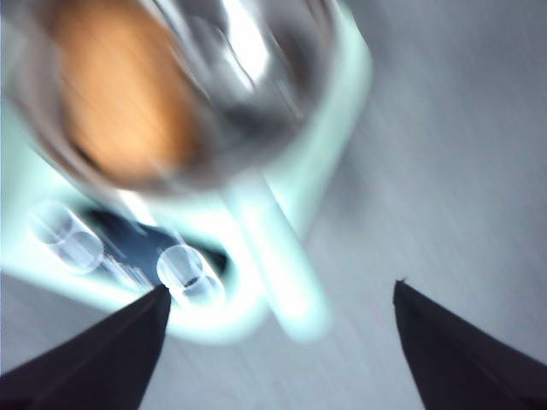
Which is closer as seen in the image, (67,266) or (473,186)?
(67,266)

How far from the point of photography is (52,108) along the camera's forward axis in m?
0.185

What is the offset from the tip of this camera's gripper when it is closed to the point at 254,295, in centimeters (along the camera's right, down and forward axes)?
(-1.9, 3.5, 14.9)

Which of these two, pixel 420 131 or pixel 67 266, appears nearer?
pixel 67 266

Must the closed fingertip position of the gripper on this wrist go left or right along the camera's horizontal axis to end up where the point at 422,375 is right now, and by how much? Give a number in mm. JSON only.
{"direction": "right", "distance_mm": 36}

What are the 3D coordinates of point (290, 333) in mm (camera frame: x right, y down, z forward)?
(8, 111, 330)

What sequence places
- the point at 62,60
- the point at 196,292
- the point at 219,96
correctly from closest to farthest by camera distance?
the point at 62,60
the point at 219,96
the point at 196,292

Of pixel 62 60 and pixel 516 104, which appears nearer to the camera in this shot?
pixel 62 60

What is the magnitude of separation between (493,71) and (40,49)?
327 millimetres

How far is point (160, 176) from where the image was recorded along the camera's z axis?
0.191 m

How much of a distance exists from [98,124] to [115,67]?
2.8 cm

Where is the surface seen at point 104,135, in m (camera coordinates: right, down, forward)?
(-0.086, -0.033, 0.189)

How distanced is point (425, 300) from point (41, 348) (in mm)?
334

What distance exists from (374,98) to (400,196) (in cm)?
8.5

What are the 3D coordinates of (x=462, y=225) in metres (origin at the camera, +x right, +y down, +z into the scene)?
(0.156, 0.019, 0.331)

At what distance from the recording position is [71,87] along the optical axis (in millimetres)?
188

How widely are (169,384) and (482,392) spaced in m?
0.307

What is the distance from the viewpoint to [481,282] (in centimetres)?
33.4

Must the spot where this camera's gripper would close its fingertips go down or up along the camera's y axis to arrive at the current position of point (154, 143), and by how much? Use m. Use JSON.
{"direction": "up", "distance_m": 0.060}

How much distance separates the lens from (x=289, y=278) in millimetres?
207

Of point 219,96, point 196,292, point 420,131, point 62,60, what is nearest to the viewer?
point 62,60

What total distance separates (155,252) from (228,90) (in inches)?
4.80

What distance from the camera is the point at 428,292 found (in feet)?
1.093

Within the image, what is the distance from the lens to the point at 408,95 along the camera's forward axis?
323 millimetres

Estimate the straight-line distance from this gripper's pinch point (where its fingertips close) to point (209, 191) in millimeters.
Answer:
88

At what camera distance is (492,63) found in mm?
324

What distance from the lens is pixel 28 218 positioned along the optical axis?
26.0 centimetres
